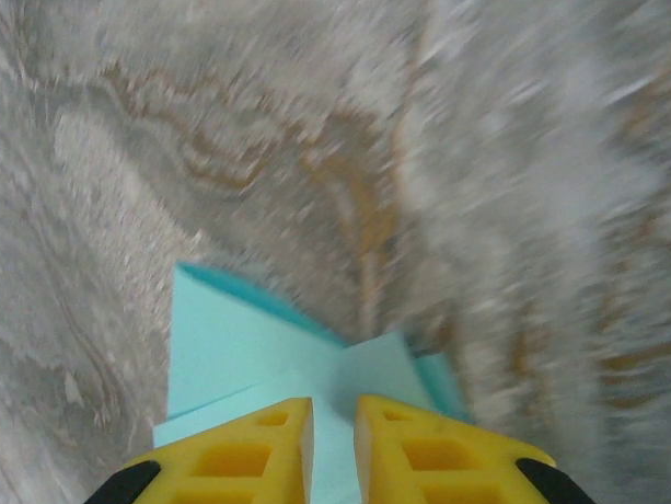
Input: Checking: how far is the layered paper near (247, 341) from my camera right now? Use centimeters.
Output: It's about 11.3cm away.
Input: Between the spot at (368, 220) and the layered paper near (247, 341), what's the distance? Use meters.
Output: Looks like 0.050m.
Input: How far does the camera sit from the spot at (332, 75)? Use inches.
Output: About 3.4in.
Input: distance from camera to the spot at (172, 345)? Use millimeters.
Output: That's 140mm.
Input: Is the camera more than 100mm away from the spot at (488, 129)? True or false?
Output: False
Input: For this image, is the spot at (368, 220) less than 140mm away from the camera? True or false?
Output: True
